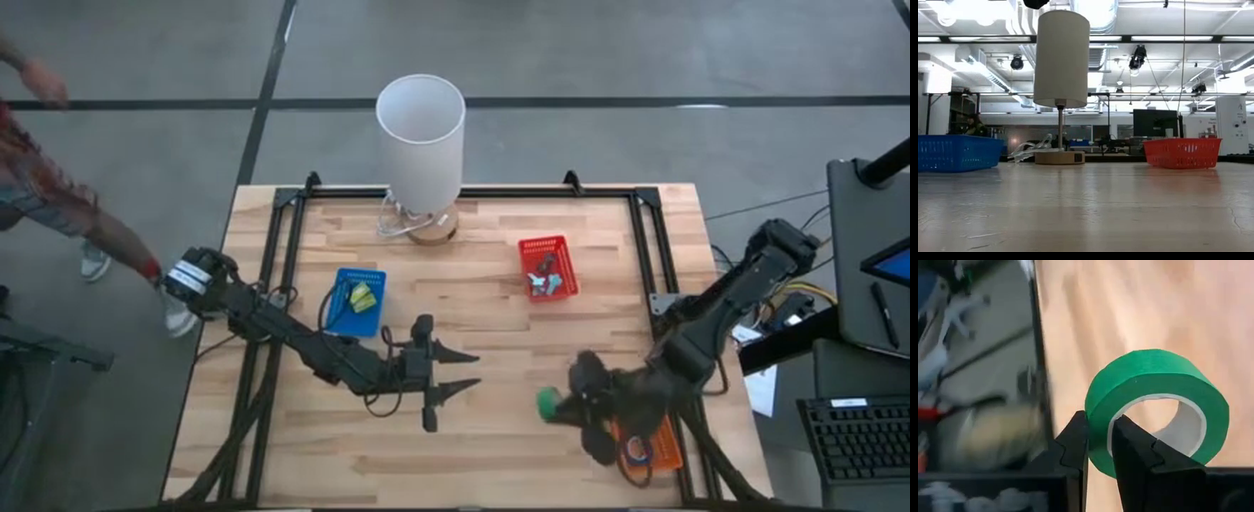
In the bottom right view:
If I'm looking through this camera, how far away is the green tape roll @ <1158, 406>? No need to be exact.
0.29 meters
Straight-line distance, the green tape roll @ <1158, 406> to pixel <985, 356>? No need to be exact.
1.84 meters
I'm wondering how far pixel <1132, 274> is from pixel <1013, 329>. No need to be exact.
1.59 meters
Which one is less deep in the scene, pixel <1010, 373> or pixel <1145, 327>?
Pixel <1145, 327>
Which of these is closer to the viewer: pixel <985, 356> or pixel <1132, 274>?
Pixel <1132, 274>
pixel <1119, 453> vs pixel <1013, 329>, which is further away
Pixel <1013, 329>
